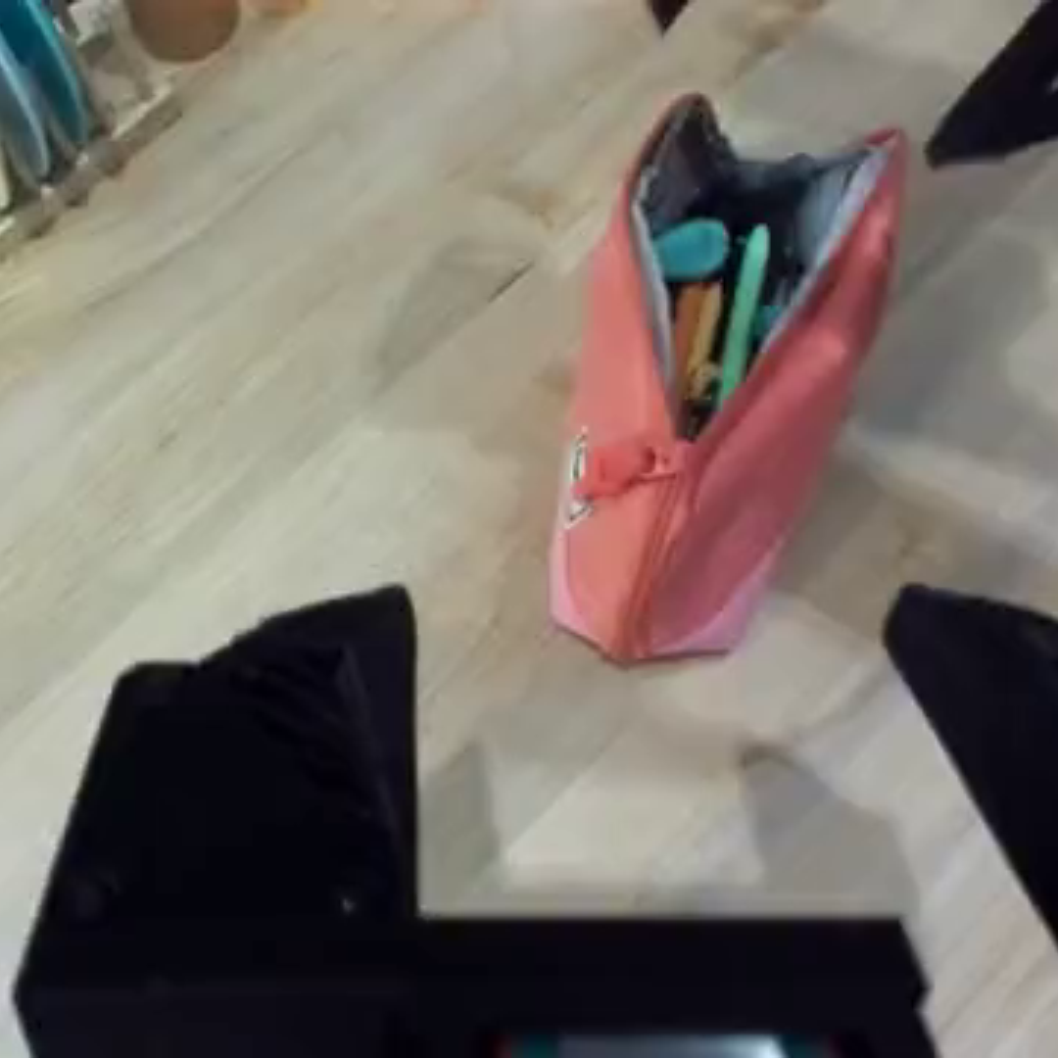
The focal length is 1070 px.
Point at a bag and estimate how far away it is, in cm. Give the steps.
Pixel: (727, 415)
Edges: (581, 364), (844, 412)
Size in pixels = sqrt((844 - 581)^2 + (412 - 364)^2) = 267 px
True size ≈ 10.0 cm
Depth = focal length * true size / size in pixels = 1070 * 10.0 / 267 = 40.1 cm
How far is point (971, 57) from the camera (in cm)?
52.2
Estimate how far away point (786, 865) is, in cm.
39.8
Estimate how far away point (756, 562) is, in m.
0.408
